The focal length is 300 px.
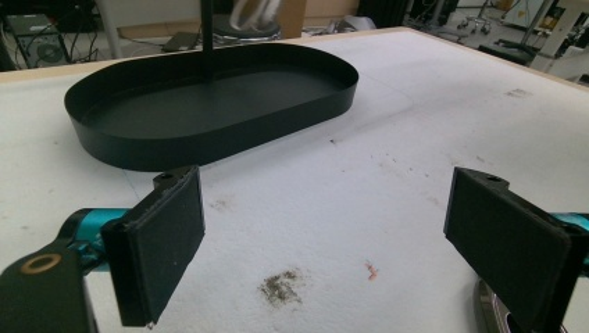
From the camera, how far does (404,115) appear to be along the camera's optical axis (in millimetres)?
349

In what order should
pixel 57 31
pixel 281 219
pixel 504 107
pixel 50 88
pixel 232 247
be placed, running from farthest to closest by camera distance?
pixel 57 31, pixel 504 107, pixel 50 88, pixel 281 219, pixel 232 247

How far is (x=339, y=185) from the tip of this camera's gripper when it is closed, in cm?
13.0

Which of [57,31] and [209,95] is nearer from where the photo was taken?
[209,95]

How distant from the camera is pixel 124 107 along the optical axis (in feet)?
0.952

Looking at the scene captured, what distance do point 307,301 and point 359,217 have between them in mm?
75

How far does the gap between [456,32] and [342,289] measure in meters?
3.317

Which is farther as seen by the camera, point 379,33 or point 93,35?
point 93,35

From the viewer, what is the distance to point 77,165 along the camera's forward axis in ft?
0.732

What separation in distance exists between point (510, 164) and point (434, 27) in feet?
10.171

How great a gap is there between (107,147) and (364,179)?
0.197 meters

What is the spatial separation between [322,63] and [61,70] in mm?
314

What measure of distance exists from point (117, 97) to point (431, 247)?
31.0cm

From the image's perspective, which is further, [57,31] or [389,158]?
[57,31]

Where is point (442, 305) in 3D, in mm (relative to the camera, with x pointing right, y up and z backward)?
(84, -79, -170)

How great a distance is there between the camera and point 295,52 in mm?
406

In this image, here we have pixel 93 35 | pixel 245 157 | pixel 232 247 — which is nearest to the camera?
pixel 232 247

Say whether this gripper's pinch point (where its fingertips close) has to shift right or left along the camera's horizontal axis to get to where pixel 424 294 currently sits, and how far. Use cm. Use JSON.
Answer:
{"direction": "right", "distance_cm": 6.5}

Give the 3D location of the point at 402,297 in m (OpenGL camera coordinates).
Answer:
(0.061, -0.075, -0.171)

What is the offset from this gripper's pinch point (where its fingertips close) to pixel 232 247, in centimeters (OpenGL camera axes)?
(-4.7, -4.2, -7.0)

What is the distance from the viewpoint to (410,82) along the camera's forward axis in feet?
1.421

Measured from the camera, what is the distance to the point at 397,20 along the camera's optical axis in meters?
2.368

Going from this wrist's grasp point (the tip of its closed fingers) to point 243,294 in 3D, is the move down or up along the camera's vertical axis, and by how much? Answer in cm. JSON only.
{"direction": "down", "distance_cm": 6.2}

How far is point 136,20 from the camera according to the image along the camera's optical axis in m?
1.846

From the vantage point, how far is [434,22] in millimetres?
2842

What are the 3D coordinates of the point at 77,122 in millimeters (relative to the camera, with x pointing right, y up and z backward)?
(-158, 32, -217)

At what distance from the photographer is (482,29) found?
2.967m
